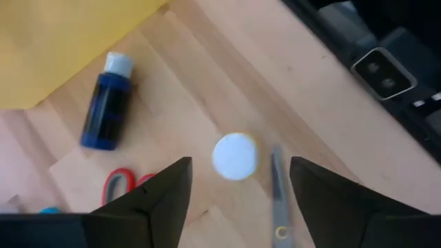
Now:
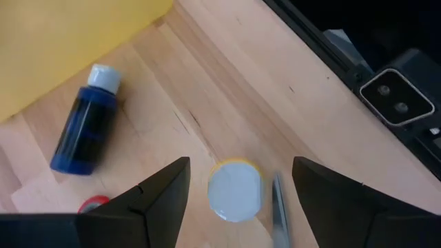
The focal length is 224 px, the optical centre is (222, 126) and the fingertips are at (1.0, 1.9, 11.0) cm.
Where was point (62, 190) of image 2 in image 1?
[90, 164]
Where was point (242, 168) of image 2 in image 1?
[242, 138]
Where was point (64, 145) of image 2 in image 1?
[90, 126]
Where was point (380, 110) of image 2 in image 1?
[372, 85]
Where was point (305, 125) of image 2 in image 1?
[303, 102]
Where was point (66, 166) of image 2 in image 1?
[92, 144]
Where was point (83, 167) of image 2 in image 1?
[107, 144]
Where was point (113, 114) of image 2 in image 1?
[128, 97]
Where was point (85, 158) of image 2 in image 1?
[107, 137]
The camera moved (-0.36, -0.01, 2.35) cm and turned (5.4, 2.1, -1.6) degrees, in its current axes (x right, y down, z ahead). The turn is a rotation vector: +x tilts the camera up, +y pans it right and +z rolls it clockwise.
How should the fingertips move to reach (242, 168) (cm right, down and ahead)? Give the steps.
Same point in image 1: (242, 138)
Lens distortion: small, but the parallax is too slight for a reliable depth
Depth by eye: about 10.3 cm
Right of the camera = (x - centre x) * depth / focal length = (242 - 222) * 10.3 / 224 = 0.9 cm
Down from the camera = (y - centre y) * depth / focal length = (168 - 126) * 10.3 / 224 = 1.9 cm
Offset = (right, down, depth) - fingertips = (0.9, 1.9, 10.3) - (1.0, 1.9, 11.0) = (-0.1, 0.0, -0.7) cm
If I closed now, would that point be between the fingertips? yes
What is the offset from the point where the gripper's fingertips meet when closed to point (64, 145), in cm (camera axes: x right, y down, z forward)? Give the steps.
Same point in image 1: (90, 126)
Lens distortion: small
With the camera's turn undone = (90, 126) rotated by (-5.4, -2.1, 1.6) degrees = (78, 144)
Shift in x = 78 - 64 = 14 px
Pixels from centre = 78 - 222 = -144 px
Depth = (focal length * move right - pixels from centre * move ahead) / shift = (224 * (-0.36) - (-144) * 2.35) / 14 = (-80.64 - (-338.4)) / 14 = 257.76 / 14 = 18.4 cm
Right of the camera: about -13.2 cm
Down from the camera: about 1.6 cm
Offset = (right, down, depth) - fingertips = (-13.2, 1.6, 18.4) - (1.0, 1.9, 11.0) = (-14.2, -0.3, 7.4) cm
If I closed now, would that point be between the fingertips? no
